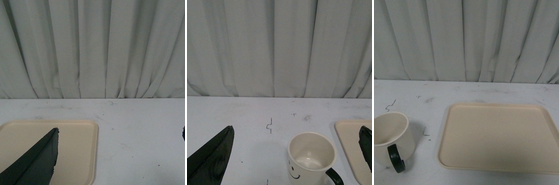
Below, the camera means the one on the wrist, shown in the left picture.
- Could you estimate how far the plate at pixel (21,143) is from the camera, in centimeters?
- Around 44.3 cm.
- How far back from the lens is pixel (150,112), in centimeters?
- Around 53.3 cm.
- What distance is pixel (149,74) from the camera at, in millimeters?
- Around 529 mm.
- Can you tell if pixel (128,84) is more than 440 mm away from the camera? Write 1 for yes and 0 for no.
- 1
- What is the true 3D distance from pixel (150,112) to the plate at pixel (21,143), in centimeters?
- Around 42.4 cm.
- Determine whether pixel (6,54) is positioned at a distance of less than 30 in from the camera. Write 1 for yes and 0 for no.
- 1
